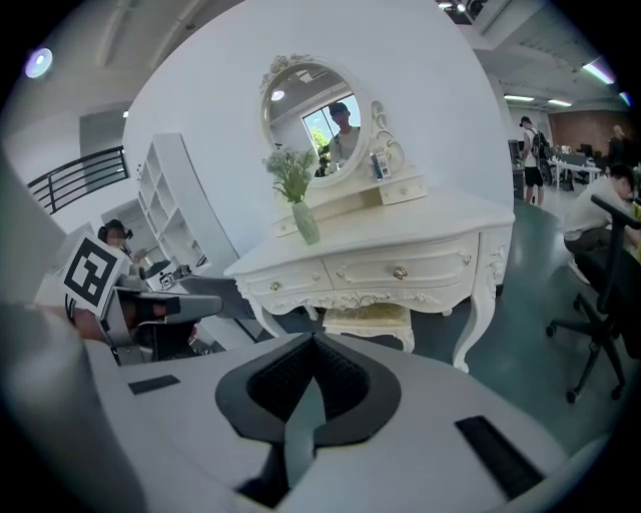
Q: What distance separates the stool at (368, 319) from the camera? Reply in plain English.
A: Depth: 53.8 cm.
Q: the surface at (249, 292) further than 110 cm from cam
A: No.
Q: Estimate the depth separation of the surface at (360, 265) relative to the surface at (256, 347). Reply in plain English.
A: Roughly 30.3 cm farther from the camera.
